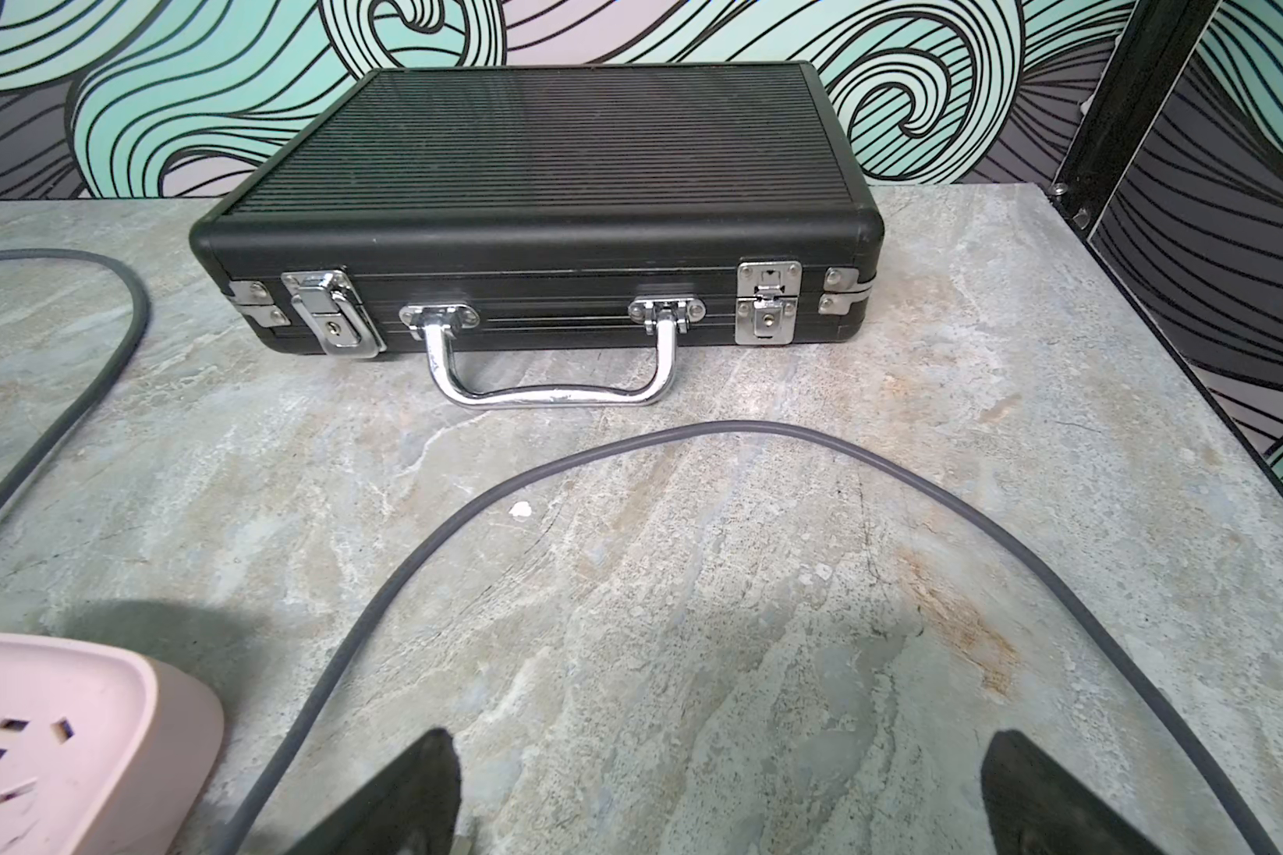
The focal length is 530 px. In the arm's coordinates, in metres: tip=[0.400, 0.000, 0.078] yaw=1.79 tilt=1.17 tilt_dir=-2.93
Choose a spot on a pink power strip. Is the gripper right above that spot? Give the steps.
Pink power strip: at (103, 778)
Where the gripper would land: (709, 833)
Gap right in the picture ≈ -0.151 m
Gap up in the picture ≈ 0.006 m
Picture right, in the arm's axes = (cos(yaw), sin(yaw)) = (cos(1.79), sin(1.79)) = (-0.217, 0.976)
Picture up, in the arm's axes = (-sin(yaw), cos(yaw)) = (-0.976, -0.217)
Move = gap right × picture right + gap up × picture up = -0.151 × (-0.217, 0.976) + 0.006 × (-0.976, -0.217) = (0.027, -0.149) m
Target = tip + move = (0.400, 0.000) + (0.027, -0.149) = (0.427, -0.149) m
Distance to move = √(0.027² + (-0.149)²) = 0.151 m
Lined up (within 0.02 m)? 0.151 ≥ 0.02, so no
